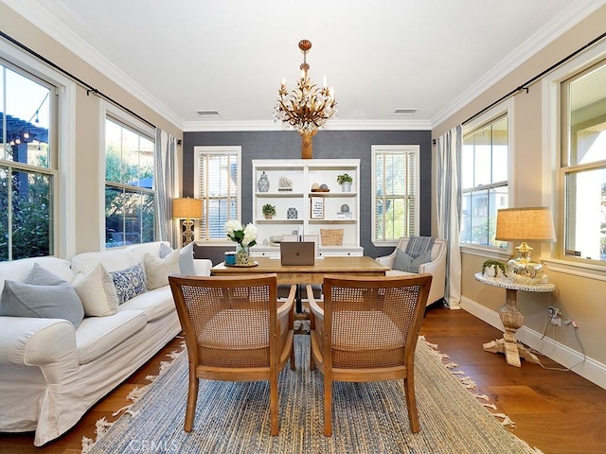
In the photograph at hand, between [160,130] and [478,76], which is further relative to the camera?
[160,130]

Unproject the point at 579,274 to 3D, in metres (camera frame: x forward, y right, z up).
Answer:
(2.19, 2.12, -0.37)

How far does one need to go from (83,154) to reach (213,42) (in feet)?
5.32

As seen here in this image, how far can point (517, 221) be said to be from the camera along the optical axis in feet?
7.60

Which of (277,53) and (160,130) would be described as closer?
(277,53)

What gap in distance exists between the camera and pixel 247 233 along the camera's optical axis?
2506 mm

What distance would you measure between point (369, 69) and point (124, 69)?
263 cm

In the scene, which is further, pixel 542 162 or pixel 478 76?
pixel 478 76

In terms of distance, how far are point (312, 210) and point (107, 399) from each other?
334 centimetres

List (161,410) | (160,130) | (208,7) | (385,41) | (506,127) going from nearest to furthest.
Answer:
1. (161,410)
2. (208,7)
3. (385,41)
4. (506,127)
5. (160,130)

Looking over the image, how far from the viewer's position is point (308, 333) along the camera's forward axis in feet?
8.89

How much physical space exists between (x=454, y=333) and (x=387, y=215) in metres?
2.16

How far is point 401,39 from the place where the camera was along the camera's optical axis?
2.54 metres

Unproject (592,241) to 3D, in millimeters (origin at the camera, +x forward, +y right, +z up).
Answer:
(2195, 2226, -113)

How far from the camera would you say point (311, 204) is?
4555 millimetres

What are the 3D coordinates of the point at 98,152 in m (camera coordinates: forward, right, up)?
(2.91, -2.08, 0.76)

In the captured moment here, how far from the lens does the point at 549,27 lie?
2.38 meters

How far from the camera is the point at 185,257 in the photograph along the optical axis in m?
3.35

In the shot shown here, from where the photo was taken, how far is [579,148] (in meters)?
2.30

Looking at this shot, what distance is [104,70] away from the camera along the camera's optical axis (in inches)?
115

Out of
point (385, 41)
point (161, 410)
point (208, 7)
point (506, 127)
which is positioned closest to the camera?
point (161, 410)

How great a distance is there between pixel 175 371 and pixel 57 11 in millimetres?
2946

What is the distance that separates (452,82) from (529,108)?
0.97 m
